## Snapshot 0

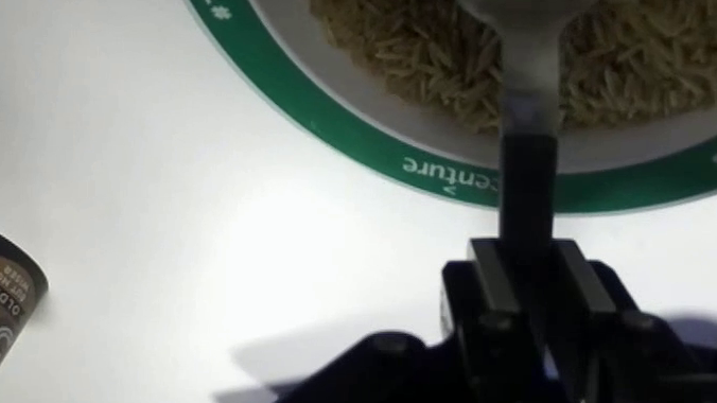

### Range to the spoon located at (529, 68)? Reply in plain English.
The camera depth at the spoon located at (529, 68) is 15.3 centimeters.

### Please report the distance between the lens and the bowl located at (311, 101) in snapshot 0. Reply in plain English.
The z-distance from the camera to the bowl located at (311, 101) in snapshot 0 is 18.9 centimeters.

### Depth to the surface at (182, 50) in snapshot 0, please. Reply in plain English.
The estimated depth of the surface at (182, 50) in snapshot 0 from the camera is 26.1 centimeters.

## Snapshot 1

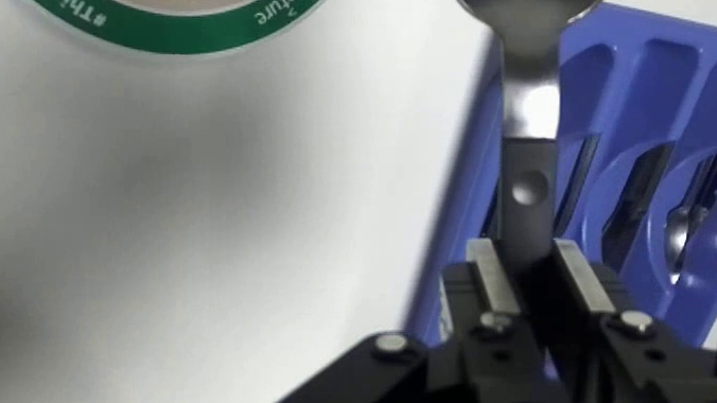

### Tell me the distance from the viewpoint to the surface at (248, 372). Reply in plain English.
From the viewpoint of this photo, the surface at (248, 372) is 45.5 centimeters away.

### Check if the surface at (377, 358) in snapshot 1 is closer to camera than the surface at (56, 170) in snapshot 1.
yes

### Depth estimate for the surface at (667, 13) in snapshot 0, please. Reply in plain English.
Seen from the camera, the surface at (667, 13) in snapshot 0 lies at a depth of 15.2 centimeters.

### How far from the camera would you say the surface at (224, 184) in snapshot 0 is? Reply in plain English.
The z-distance from the camera to the surface at (224, 184) in snapshot 0 is 31.4 centimeters.

